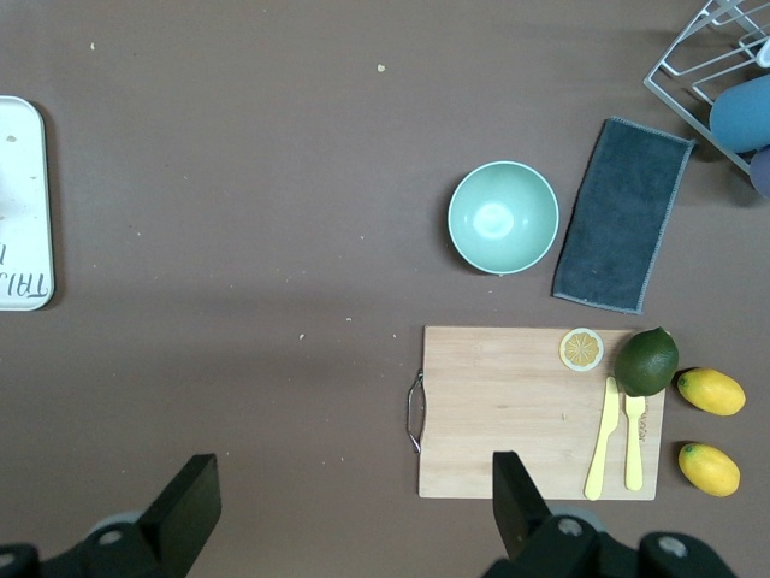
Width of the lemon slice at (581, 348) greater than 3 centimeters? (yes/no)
yes
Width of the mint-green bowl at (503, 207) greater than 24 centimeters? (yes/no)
no
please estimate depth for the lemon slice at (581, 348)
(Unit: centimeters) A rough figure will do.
~61 centimeters
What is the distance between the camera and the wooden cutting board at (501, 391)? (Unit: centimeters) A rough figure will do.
~62 centimeters
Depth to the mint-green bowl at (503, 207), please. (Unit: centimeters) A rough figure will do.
~59 centimeters
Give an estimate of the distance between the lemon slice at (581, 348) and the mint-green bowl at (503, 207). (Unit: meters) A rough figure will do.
~0.21 meters
